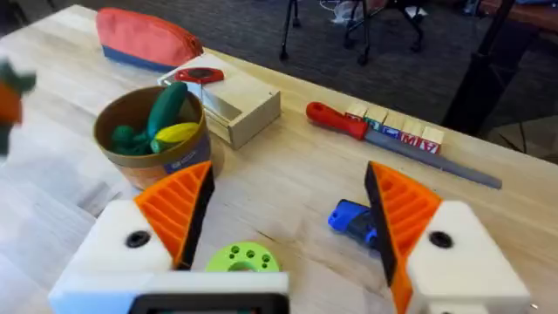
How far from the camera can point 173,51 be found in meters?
0.60

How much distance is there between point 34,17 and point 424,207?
352.0 centimetres

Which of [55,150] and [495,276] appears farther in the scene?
[55,150]

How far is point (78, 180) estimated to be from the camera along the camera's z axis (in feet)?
1.56

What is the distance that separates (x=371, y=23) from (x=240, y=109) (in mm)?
2363

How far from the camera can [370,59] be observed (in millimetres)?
2192

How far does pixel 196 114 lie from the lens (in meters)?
0.45

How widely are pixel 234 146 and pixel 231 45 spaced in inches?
79.91

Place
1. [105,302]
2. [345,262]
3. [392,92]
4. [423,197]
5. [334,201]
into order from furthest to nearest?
[392,92] → [334,201] → [345,262] → [423,197] → [105,302]

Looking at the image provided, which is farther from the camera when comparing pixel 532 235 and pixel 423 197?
pixel 532 235

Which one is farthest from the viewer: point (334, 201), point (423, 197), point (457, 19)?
point (457, 19)

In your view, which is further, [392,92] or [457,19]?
[457,19]

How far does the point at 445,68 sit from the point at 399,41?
1.324ft

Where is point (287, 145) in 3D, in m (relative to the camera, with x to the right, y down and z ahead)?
(0.007, -0.011, 0.514)

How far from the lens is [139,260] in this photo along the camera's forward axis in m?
0.11

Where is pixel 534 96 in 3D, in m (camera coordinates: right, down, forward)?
(1.513, -0.336, 1.914)

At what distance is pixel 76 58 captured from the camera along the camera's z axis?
69.2 cm

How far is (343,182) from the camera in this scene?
46.4cm

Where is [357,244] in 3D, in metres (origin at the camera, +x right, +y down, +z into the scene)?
(0.094, 0.116, 0.401)

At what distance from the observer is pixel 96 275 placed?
10.1 cm

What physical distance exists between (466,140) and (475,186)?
0.297 ft

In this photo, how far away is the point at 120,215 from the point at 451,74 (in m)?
2.32

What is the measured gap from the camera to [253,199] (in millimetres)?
448
